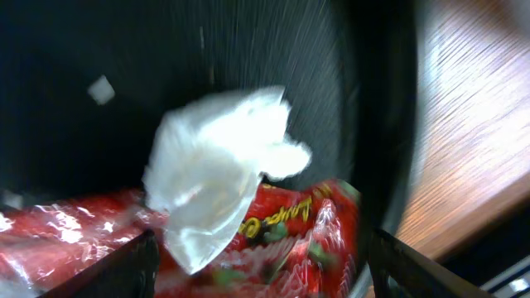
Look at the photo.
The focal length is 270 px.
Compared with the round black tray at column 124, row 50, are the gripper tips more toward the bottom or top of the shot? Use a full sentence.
The gripper tips are closer to the bottom edge than the round black tray at column 124, row 50.
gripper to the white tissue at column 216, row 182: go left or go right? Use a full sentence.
Relative to the gripper, the white tissue at column 216, row 182 is on the left.
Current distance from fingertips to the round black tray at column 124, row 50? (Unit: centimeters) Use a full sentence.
The round black tray at column 124, row 50 lies roughly 8.3 centimeters from the fingertips.
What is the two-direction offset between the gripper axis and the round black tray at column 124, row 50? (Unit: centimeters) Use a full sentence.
To center the round black tray at column 124, row 50 on the tool axis, the gripper moves 4.8 centimeters left and 6.3 centimeters up.
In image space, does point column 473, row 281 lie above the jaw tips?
No.
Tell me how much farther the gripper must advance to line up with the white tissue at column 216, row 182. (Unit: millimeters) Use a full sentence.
The remaining forward travel before the fingers are even with the white tissue at column 216, row 182 is 6 millimeters.
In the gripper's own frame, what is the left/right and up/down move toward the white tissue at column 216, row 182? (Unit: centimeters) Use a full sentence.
To line the gripper up with the white tissue at column 216, row 182 in its own frame, it should move 1.6 centimeters left and 2.2 centimeters up.
